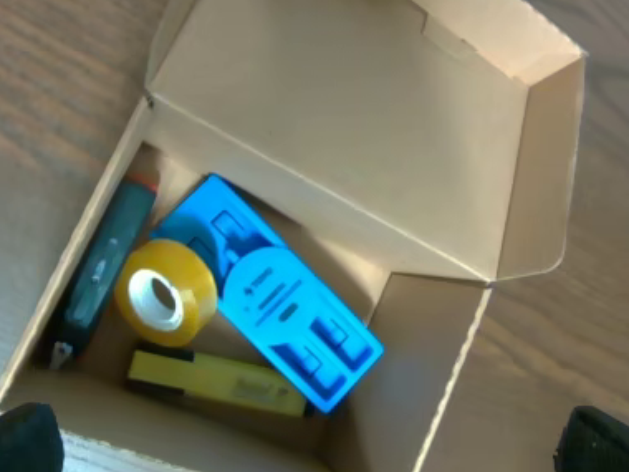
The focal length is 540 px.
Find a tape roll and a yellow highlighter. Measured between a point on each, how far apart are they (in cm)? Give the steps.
Tape roll: at (166, 285), depth ≈ 28.3 cm
Yellow highlighter: at (174, 373), depth ≈ 30.2 cm
Offset in the image plane ≈ 5.1 cm
Depth offset = 30.2 − 28.3 = 1.9 cm
Distance = √(offset in the image plane² + depth offset²) = √(5.1² + 1.9²) = 5.4 cm
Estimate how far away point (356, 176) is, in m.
0.255
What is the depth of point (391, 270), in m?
0.361
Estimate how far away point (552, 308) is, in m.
0.421
